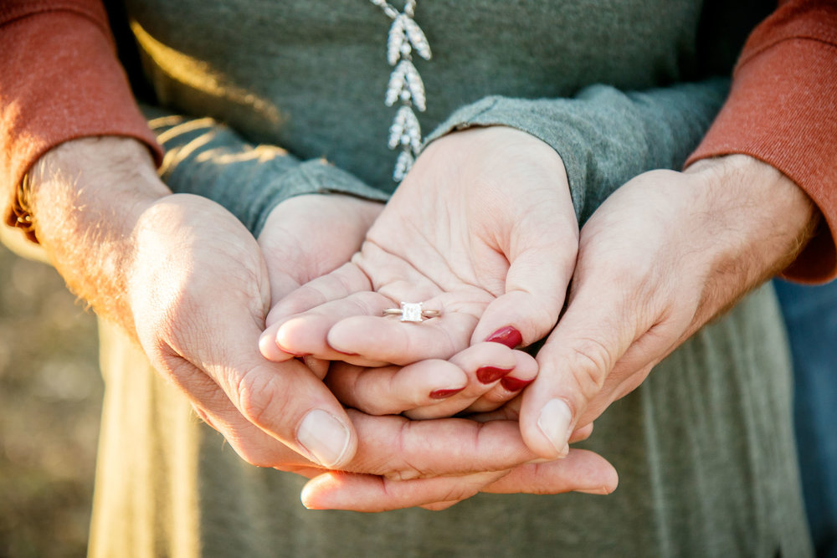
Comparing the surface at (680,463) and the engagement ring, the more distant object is the surface at (680,463).
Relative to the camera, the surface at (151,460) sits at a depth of 14.7in.
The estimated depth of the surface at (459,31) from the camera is 13.4in.
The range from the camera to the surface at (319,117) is 14.4in.
